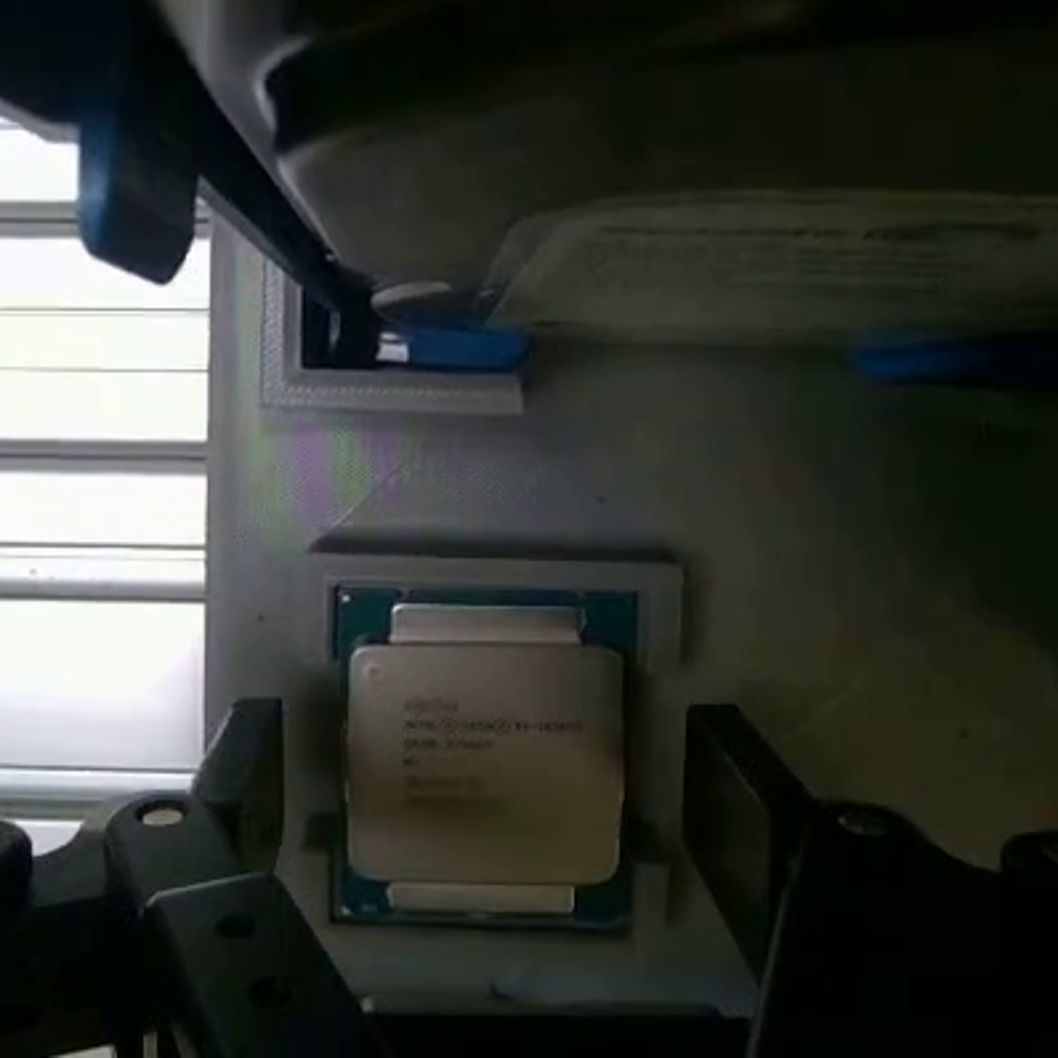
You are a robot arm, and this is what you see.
Query: In this picture, how far from the camera is the small silvery-grey square cpu?
Options: 0.16 m | 0.25 m
Result: 0.16 m
Query: Planning a pinch grasp on the small silvery-grey square cpu: how wide is it?
Options: 0.04 m | 0.07 m
Result: 0.04 m
